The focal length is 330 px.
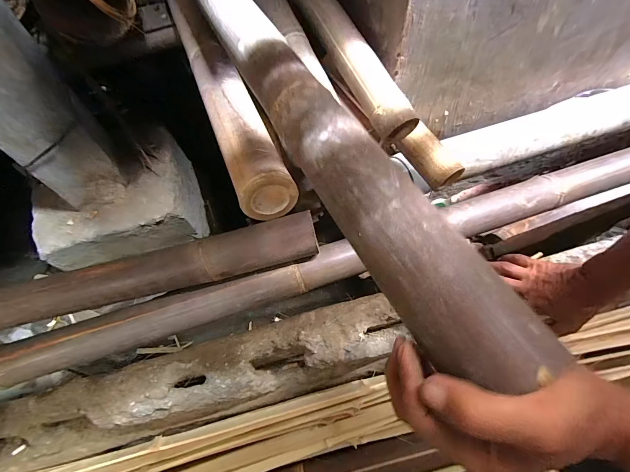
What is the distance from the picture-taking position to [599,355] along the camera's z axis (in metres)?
0.679

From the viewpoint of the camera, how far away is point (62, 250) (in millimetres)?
1028

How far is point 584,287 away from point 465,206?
21.4 cm

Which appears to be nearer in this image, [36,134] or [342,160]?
[342,160]

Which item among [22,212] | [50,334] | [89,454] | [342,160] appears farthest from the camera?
[22,212]

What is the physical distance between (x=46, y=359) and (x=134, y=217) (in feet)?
2.032

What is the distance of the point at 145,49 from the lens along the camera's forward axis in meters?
0.942

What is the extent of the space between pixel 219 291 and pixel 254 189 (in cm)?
18.4

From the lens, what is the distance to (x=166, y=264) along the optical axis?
516 millimetres

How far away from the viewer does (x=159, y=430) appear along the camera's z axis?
651 millimetres

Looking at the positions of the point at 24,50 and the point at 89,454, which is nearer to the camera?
the point at 89,454

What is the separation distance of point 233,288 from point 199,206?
2.951ft

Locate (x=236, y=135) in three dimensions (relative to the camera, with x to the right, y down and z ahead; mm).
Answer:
(-128, -165, 536)

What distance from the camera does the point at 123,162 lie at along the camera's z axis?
3.517ft

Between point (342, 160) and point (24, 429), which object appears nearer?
point (342, 160)

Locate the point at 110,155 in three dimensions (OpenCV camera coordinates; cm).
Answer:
(-63.3, -24.8, 101.1)

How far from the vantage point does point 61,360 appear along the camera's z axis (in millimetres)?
525

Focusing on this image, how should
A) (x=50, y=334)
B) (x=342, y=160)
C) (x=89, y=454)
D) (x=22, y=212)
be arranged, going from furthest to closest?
(x=22, y=212), (x=89, y=454), (x=50, y=334), (x=342, y=160)

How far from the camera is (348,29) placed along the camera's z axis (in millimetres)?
632

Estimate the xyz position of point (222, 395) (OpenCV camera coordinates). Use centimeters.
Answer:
(-15.4, 26.5, 54.4)

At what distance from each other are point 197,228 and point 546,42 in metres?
1.134

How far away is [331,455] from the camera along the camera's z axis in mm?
673

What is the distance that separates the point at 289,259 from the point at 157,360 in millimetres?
276
